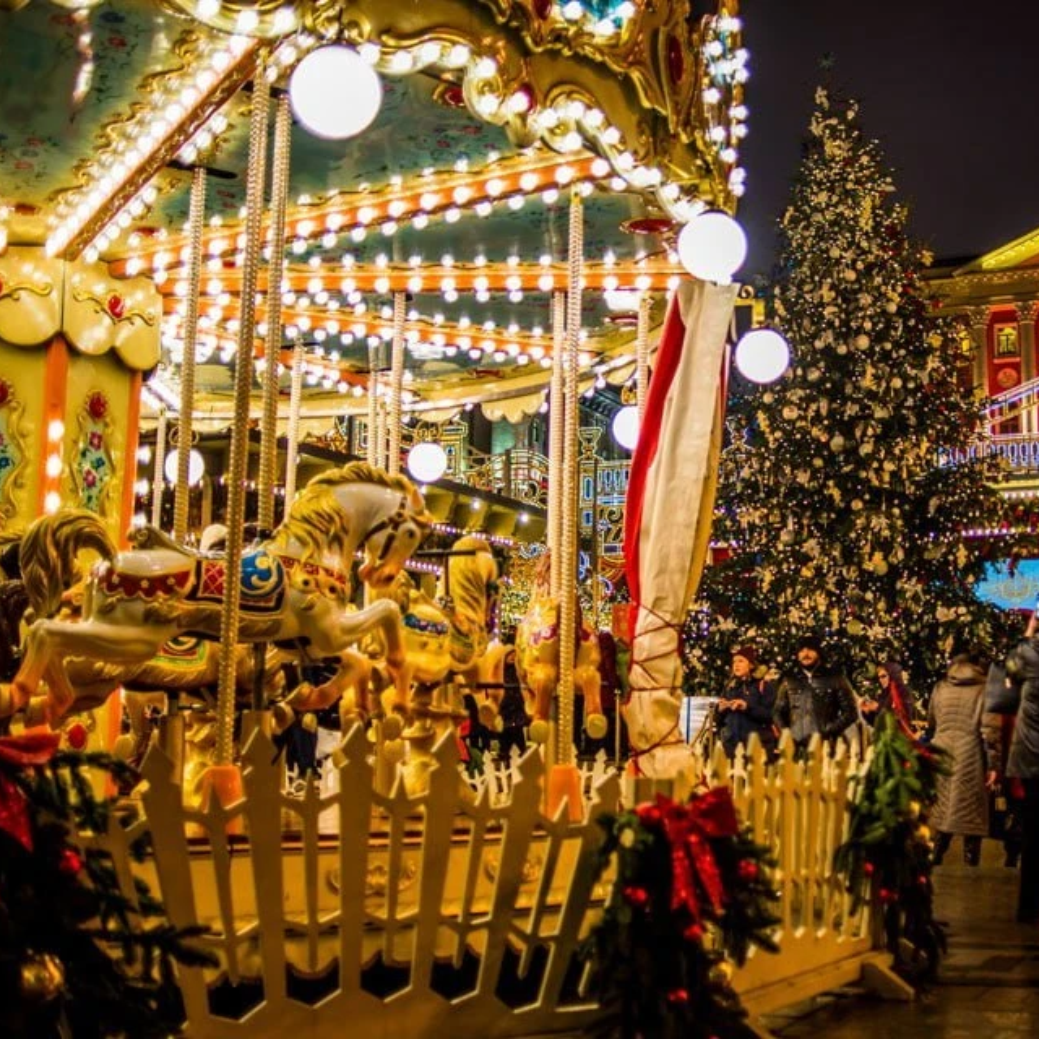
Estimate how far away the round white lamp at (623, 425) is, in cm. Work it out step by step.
Edges: (629, 404), (628, 452)
Physical size ≈ 34.3 cm
Apparent size = sqrt((629 - 628)^2 + (452 - 404)^2) = 48 px
Focal length ≈ 1530 px
Distance = focal length * physical size / apparent size = 1530 * 34.3 / 48 = 1093.3 cm
